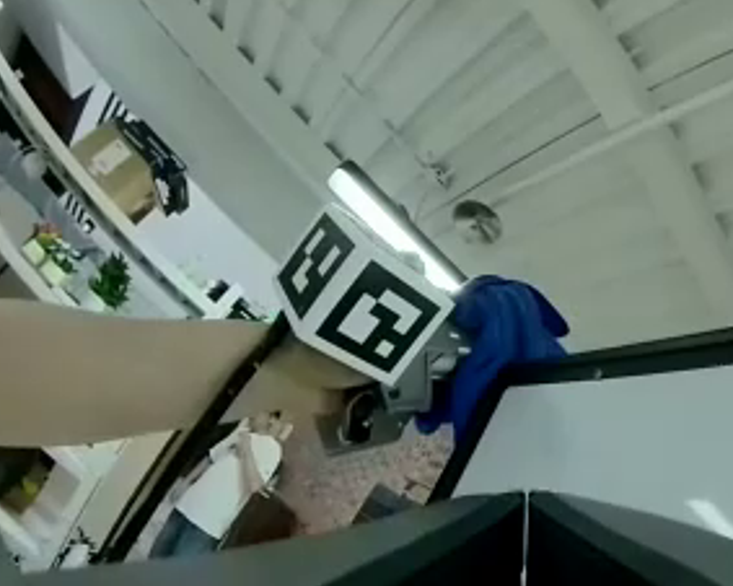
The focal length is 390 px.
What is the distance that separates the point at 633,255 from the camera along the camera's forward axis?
1407 mm

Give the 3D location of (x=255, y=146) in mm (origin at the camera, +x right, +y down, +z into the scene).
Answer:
(-739, -914, 2579)

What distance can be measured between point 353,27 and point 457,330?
1776 mm

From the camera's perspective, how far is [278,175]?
2.610 m

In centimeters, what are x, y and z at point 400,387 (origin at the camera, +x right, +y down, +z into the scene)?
(1.9, 5.9, 24.5)

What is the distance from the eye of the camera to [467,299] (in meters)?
0.284

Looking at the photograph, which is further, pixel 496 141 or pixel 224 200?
pixel 224 200

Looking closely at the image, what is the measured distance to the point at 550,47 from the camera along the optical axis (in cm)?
112.6

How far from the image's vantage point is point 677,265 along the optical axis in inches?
50.25

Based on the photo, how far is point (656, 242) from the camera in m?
1.291

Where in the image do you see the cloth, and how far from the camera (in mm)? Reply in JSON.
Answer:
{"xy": [503, 335], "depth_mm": 263}

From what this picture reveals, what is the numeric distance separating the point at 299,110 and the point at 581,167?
1572 millimetres

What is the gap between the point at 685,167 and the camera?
0.980 meters

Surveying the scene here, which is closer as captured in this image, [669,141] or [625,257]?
[669,141]

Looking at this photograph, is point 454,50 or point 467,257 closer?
point 454,50

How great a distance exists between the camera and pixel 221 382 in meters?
0.236

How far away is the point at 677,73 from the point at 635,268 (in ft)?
2.850

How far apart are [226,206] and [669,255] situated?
2508mm
